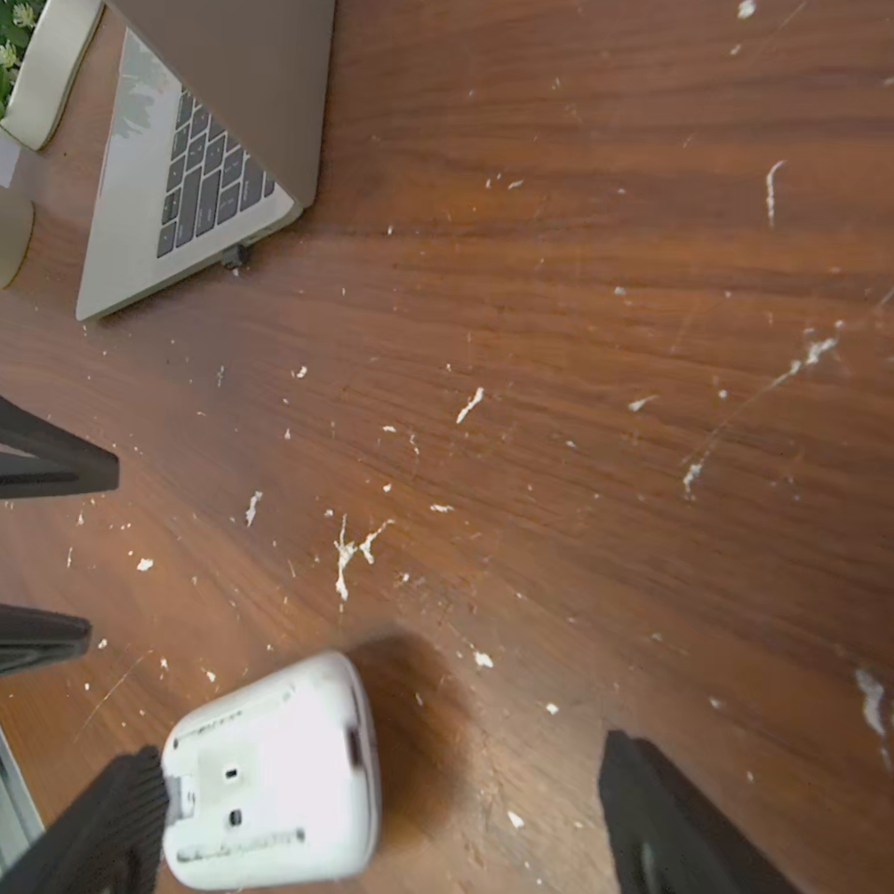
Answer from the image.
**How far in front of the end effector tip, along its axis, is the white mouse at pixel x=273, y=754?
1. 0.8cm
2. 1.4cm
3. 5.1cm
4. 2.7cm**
3.

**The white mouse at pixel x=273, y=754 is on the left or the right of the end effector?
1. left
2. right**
1.

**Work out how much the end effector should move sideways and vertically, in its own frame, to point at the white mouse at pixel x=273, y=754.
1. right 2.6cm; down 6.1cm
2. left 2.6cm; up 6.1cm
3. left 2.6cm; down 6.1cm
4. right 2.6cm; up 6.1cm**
3.

